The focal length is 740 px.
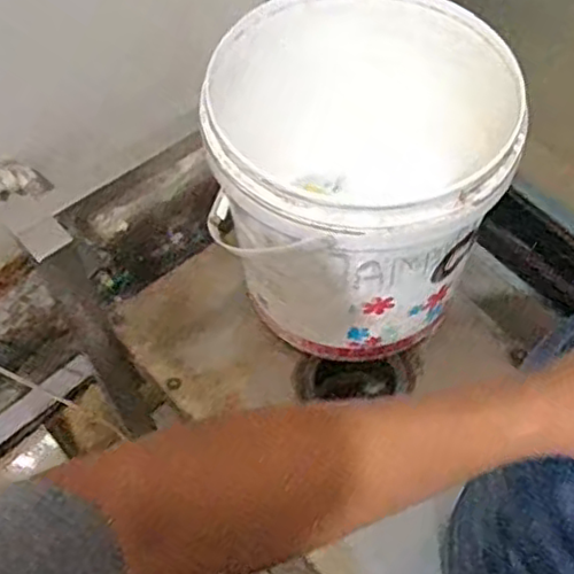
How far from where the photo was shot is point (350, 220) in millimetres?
642

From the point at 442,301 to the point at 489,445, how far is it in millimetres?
436

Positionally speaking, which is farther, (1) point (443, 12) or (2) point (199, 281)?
(2) point (199, 281)

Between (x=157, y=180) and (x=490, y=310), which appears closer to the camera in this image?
(x=490, y=310)

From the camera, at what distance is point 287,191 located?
0.640 metres

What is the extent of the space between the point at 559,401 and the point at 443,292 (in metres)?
0.419

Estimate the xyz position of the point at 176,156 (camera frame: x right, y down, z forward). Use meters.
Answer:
(-0.206, -0.242, 1.407)

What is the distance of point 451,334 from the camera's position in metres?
0.977

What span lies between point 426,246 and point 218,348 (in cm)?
33.8

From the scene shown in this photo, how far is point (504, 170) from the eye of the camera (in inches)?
26.19

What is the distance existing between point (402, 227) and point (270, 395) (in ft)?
1.052

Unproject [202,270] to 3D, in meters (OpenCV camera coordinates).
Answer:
(-0.107, -0.021, 0.948)

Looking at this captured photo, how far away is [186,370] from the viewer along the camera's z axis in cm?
89.7

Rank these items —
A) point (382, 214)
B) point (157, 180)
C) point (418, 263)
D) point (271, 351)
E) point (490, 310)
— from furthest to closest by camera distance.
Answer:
point (157, 180) → point (490, 310) → point (271, 351) → point (418, 263) → point (382, 214)

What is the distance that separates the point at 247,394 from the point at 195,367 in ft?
0.240

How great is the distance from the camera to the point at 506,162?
2.171ft

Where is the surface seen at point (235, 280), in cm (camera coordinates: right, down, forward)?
(-6.4, -0.8, 93.6)

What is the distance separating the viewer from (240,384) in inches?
34.80

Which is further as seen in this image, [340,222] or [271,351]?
[271,351]

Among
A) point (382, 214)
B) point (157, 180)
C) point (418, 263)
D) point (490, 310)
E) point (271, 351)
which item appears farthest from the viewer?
point (157, 180)

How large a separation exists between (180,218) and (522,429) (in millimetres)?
1160

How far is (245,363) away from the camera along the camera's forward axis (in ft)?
2.925

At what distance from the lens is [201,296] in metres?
0.941
